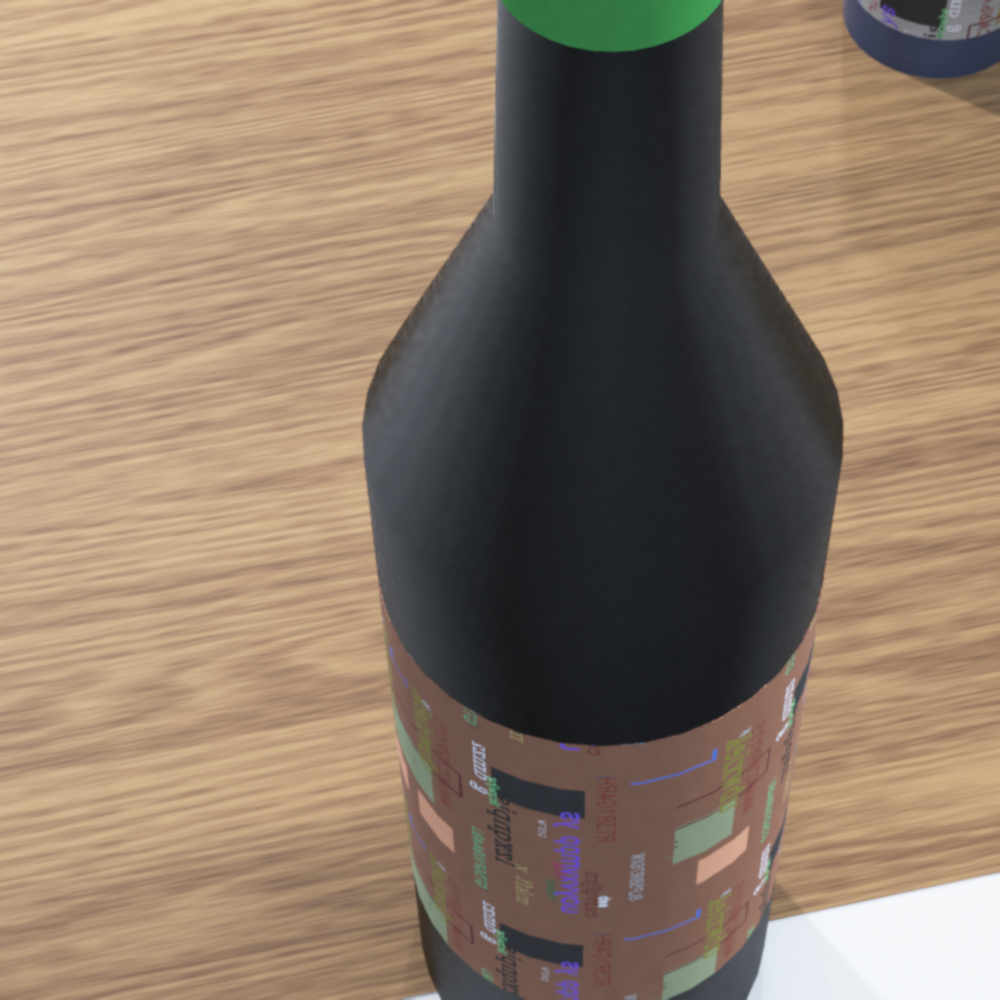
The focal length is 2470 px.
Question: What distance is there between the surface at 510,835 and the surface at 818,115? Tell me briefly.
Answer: Around 0.305 m.

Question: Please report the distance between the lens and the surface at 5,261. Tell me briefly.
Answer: Close to 0.653 m.

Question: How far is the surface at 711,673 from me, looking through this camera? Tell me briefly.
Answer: That's 0.386 m.

